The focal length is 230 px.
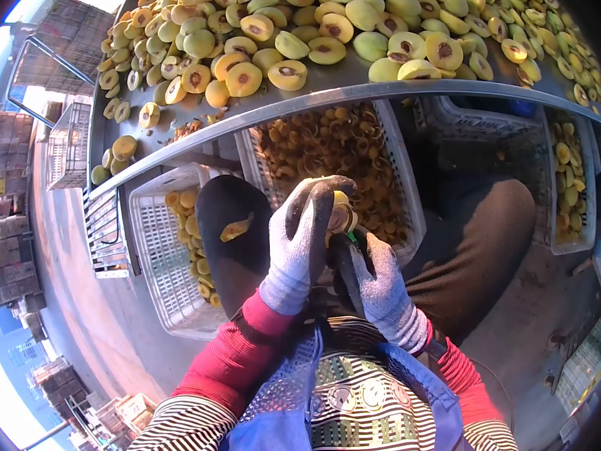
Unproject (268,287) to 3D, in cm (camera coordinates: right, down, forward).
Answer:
(-3.4, 6.6, 24.0)

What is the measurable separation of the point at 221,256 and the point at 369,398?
0.329 m

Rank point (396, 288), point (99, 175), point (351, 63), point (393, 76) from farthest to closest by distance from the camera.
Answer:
point (99, 175) > point (351, 63) > point (393, 76) > point (396, 288)

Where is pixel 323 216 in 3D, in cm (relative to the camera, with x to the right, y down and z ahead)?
(2.0, -0.7, 19.9)

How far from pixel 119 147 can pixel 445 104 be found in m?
0.742

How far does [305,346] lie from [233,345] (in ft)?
0.293

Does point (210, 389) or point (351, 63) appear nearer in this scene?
point (210, 389)

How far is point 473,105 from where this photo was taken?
34.1 centimetres

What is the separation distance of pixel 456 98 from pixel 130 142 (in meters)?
0.735

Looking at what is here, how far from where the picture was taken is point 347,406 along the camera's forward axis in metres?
0.178

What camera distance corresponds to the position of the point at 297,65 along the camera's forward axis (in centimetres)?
30.2

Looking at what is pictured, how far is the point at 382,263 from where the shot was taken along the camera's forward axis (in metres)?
0.218

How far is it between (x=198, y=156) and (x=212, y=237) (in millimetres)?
423

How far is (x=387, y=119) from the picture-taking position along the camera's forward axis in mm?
428

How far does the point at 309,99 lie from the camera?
0.280 meters

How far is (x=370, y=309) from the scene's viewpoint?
0.214 metres

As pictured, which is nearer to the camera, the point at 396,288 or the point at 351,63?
the point at 396,288

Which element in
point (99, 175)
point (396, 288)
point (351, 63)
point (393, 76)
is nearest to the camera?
point (396, 288)

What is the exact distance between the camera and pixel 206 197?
1.327 feet

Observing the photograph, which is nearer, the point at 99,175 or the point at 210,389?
the point at 210,389

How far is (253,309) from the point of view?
24.3 centimetres

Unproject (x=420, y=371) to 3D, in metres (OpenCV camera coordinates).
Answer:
(0.116, 0.137, 0.165)

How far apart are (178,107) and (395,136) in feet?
1.488
